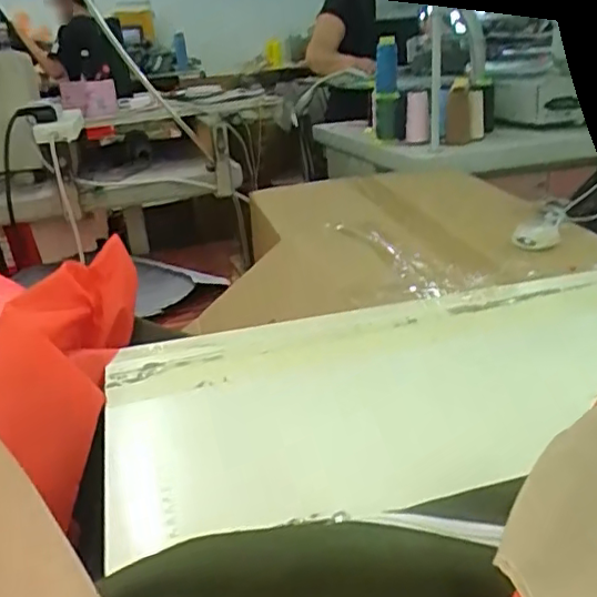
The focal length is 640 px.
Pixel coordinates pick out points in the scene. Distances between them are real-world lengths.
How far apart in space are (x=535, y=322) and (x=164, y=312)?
605 millimetres

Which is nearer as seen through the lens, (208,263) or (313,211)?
(313,211)

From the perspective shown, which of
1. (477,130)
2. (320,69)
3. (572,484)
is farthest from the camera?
(320,69)

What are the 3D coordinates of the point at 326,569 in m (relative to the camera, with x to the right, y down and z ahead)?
(0.013, 0.124, 0.291)

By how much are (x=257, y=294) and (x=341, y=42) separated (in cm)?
176.6

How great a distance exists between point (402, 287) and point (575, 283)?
0.183 m

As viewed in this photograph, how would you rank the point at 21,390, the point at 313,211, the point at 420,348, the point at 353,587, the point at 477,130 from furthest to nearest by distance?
the point at 477,130, the point at 313,211, the point at 420,348, the point at 21,390, the point at 353,587

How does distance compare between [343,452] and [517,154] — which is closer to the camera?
[343,452]

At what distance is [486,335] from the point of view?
59.8cm

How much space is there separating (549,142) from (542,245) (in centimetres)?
67.8

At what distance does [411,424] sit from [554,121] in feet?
3.637

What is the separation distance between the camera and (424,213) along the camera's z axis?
3.154 feet

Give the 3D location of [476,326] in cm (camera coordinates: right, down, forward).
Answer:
(16.6, 2.6, 59.5)

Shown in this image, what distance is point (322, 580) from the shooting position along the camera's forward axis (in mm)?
287

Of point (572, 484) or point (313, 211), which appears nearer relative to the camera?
point (572, 484)

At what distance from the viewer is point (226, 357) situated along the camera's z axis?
54.2cm

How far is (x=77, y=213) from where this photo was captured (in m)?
1.246

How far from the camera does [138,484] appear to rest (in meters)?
0.516

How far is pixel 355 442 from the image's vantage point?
0.588 metres

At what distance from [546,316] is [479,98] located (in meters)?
0.834

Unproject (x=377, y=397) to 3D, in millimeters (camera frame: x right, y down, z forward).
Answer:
(72, 90, 579)

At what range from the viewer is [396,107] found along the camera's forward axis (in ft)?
4.491

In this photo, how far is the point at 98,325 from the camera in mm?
646
